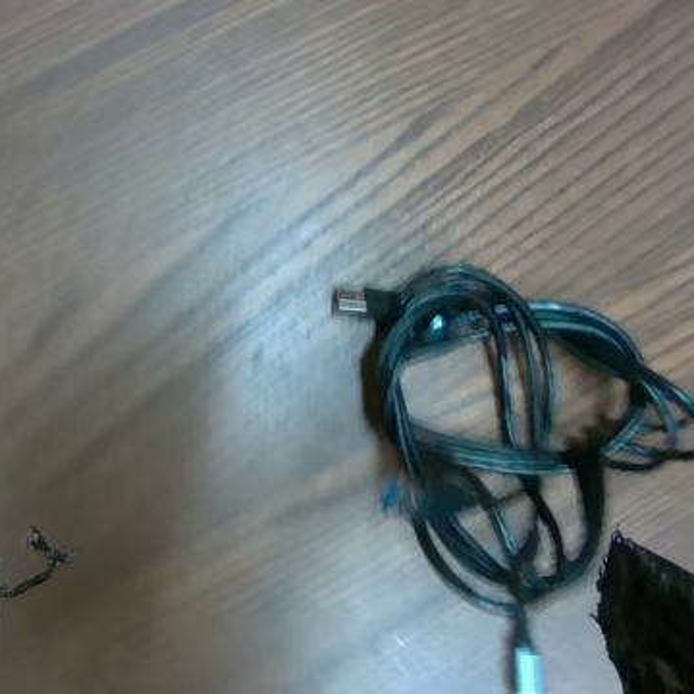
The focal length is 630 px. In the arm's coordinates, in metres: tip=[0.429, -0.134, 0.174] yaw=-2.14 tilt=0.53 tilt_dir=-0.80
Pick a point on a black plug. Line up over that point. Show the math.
Black plug: pixel (357, 303)
Where the gripper would land: (250, 447)
Gap right in the image ≈ 0.047 m
Gap up in the image ≈ 0.063 m
Image right, in the arm's axes = (cos(yaw), sin(yaw)) = (cos(-2.14), sin(-2.14)) = (-0.539, -0.842)
Image up, in the arm's axes = (-sin(yaw), cos(yaw)) = (0.842, -0.539)
Move = gap right * image right + gap up * image up = 0.047 * (-0.539, -0.842) + 0.063 * (0.842, -0.539) = (0.028, -0.074) m
Goal = tip + move = (0.429, -0.134) + (0.028, -0.074) = (0.457, -0.208) m
Distance to move = sqrt(0.028^2 + (-0.074)^2) = 0.079 m
Lined up before the move (within 0.02 m)? 0.079 >= 0.02, so no
